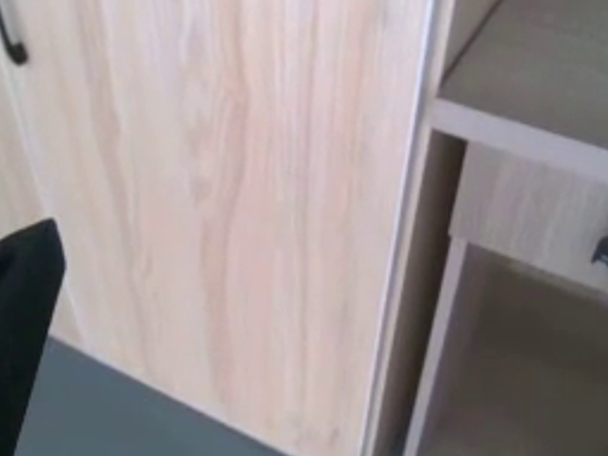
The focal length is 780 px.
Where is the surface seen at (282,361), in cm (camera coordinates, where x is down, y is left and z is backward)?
(14.2, 2.0, -82.0)

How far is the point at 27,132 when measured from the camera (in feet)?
2.533

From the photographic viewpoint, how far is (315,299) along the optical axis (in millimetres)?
732

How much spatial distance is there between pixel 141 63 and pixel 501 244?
0.321 m

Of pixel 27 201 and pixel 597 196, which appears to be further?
pixel 27 201

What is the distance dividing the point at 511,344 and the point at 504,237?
44.3cm

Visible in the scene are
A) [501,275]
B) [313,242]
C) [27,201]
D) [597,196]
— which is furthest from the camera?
[501,275]

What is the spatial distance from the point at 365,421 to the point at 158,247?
0.926ft

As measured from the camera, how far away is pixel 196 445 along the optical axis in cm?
99.5

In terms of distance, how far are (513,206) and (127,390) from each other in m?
0.651

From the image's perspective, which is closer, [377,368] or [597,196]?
[597,196]

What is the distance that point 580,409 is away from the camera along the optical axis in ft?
3.107

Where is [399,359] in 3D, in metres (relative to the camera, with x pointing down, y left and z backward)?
(0.131, -0.096, -0.773)

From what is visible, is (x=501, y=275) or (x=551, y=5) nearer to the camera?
(x=551, y=5)

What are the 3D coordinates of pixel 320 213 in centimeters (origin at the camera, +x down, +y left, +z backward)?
(-1.0, -1.6, -66.0)

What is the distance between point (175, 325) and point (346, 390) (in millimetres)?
209

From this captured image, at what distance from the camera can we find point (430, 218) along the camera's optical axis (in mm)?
663

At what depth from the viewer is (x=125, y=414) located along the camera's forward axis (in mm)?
1019

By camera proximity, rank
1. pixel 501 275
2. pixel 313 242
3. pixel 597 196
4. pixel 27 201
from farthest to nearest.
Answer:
pixel 501 275
pixel 27 201
pixel 313 242
pixel 597 196

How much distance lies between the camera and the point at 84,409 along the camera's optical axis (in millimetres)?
1023

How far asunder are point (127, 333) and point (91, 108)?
12.83 inches

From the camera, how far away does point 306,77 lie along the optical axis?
58.0 centimetres

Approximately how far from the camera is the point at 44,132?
0.760 meters
